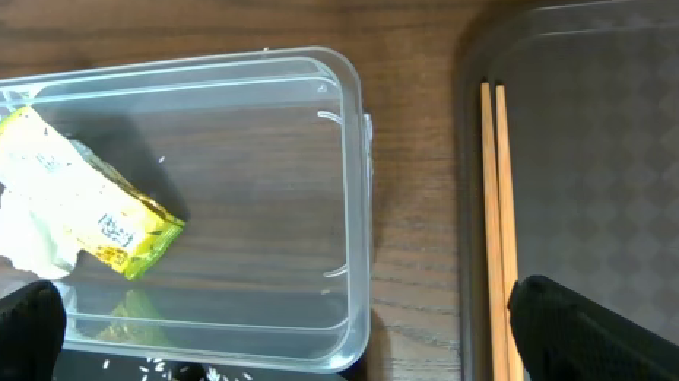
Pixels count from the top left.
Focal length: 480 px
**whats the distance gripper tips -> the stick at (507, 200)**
about 0.199 metres

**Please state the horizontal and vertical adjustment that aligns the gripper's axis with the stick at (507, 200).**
right by 0.119 metres; down by 0.071 metres

